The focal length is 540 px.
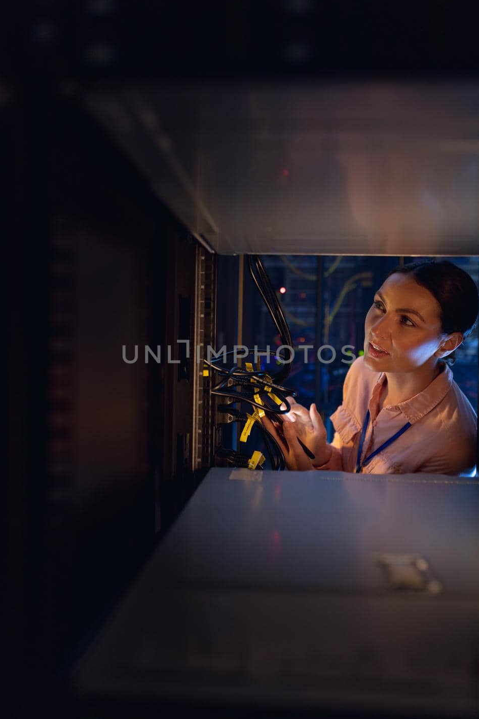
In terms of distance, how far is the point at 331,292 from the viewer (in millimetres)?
5538

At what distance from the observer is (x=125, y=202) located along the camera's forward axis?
0.62 meters

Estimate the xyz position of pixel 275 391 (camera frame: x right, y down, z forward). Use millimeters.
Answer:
(80, 72, 1199)

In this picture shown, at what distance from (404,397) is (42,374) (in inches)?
50.2

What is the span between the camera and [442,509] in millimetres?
775

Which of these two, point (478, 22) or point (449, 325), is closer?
point (478, 22)

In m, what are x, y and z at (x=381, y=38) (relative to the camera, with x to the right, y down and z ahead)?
(0.09, -0.21, 0.35)

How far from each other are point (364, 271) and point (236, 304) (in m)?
2.76

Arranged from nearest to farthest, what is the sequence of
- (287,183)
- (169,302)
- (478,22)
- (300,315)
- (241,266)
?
(478,22)
(287,183)
(169,302)
(241,266)
(300,315)

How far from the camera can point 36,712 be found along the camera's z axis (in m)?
0.37

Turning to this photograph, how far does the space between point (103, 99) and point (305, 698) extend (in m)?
0.45

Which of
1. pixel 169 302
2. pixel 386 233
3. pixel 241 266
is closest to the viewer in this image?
pixel 169 302

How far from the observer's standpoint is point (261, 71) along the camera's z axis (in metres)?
0.35

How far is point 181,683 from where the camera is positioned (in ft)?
1.21

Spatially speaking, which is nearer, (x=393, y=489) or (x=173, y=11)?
(x=173, y=11)

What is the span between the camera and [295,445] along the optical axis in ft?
4.66

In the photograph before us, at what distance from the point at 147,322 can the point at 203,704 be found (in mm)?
474

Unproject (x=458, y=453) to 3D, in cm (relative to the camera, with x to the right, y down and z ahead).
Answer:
(54, 23, 134)

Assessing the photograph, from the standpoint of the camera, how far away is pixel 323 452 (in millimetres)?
1485

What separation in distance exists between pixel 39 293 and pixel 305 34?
249 millimetres

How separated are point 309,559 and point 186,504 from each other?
26 cm

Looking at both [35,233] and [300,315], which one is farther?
[300,315]

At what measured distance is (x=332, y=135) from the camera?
0.51 metres
